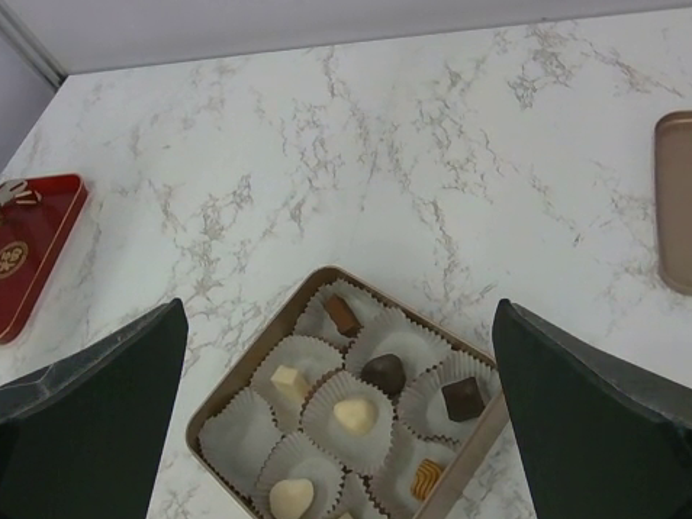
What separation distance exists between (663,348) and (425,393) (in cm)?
17.6

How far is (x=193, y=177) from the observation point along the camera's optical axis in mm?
680

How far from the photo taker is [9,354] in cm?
61.8

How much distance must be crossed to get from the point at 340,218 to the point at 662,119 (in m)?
0.313

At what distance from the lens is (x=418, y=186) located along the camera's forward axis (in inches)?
22.26

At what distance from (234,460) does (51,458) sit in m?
0.392

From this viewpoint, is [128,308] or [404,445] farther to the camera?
[128,308]

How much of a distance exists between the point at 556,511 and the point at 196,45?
33.45 inches

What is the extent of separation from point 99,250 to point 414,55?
44.1 cm

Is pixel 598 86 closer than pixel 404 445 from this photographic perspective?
No

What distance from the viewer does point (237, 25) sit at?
77.8 centimetres

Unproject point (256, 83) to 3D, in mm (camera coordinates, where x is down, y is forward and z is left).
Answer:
(-235, 745, 119)

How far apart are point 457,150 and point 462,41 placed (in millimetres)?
174

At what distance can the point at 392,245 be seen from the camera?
1.763 ft

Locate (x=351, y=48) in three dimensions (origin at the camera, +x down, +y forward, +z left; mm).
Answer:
(-273, 722, -8)

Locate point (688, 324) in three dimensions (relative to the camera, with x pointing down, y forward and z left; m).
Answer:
(0.048, 0.417, -0.253)

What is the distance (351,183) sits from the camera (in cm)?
59.6

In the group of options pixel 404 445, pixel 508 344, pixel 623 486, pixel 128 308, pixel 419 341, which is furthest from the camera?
pixel 128 308

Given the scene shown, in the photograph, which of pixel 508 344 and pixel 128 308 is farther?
pixel 128 308

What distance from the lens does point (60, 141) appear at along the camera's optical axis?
2.686 feet

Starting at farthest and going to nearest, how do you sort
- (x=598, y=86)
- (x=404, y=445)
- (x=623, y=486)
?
(x=598, y=86)
(x=404, y=445)
(x=623, y=486)

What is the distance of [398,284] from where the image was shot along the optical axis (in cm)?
51.3

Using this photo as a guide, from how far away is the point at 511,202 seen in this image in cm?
52.2
